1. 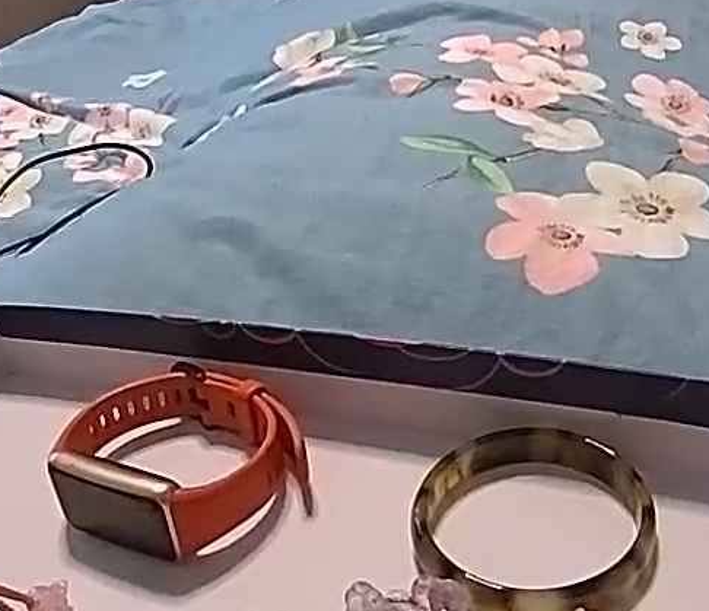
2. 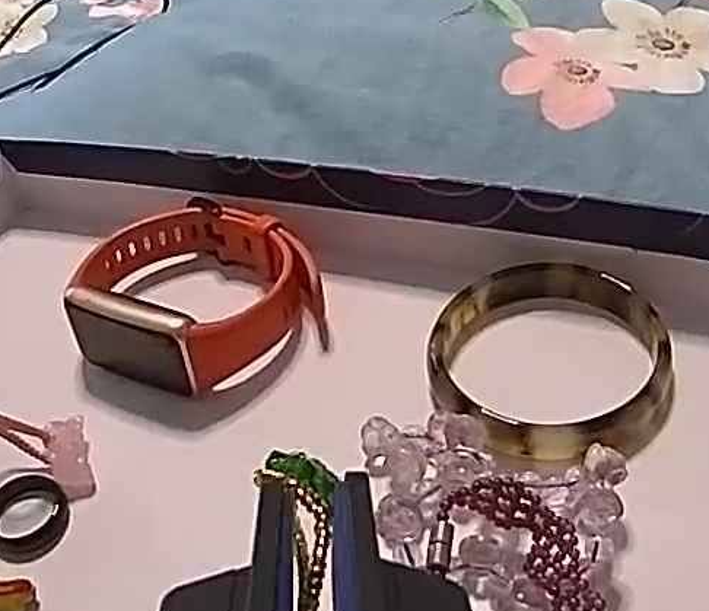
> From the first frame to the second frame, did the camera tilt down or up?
down
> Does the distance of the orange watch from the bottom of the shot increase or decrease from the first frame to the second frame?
increase
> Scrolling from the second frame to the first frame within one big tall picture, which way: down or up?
up
